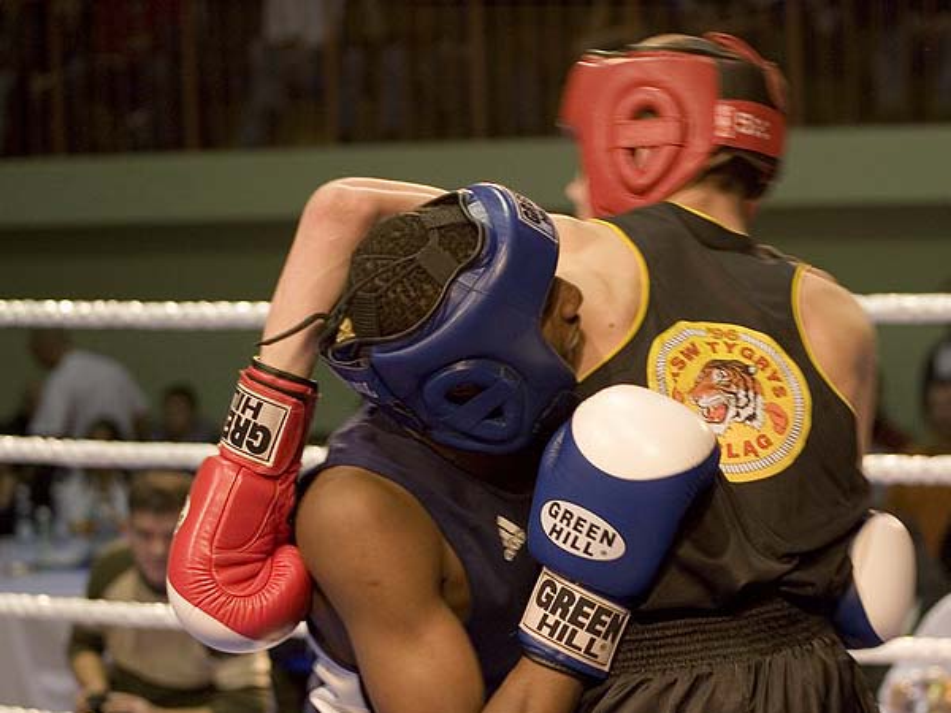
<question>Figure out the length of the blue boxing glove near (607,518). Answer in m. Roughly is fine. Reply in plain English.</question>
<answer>Around 0.3 metres long.</answer>
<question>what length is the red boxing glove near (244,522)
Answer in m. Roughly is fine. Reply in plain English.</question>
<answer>About 0.3 metres, I think.</answer>
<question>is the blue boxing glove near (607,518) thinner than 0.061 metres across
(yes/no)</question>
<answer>No.</answer>
